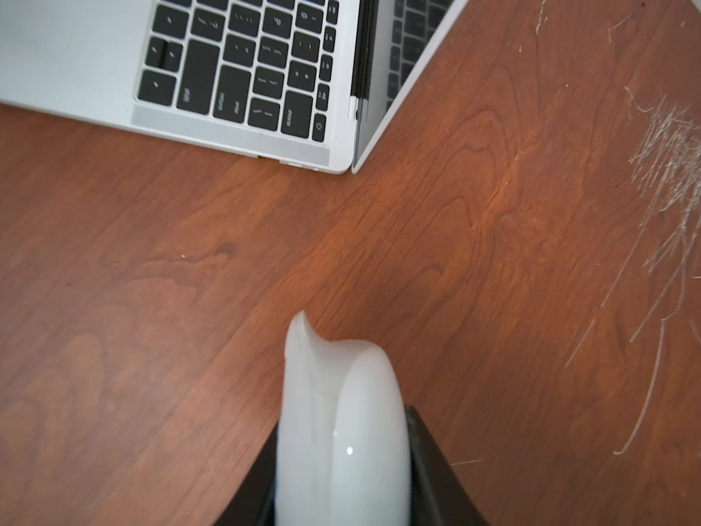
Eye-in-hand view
Next: the point at (180, 408) or the point at (599, 456), which is closer to the camera?
A) the point at (180, 408) B) the point at (599, 456)
A

Which one is deeper in the image, the point at (387, 375) or the point at (395, 188)?
A) the point at (387, 375) B) the point at (395, 188)
B

What's the distance between the point at (387, 375) and the point at (395, 188)?
A) 22.3 cm B) 10.3 cm C) 15.1 cm D) 7.0 cm
C

Give me the range from the camera to the point at (452, 194).
A) 21.1 cm B) 89.7 cm C) 43.6 cm D) 184.8 cm
A

is the point at (663, 237) behind the point at (292, 83) depth-wise
A) Yes B) No
A

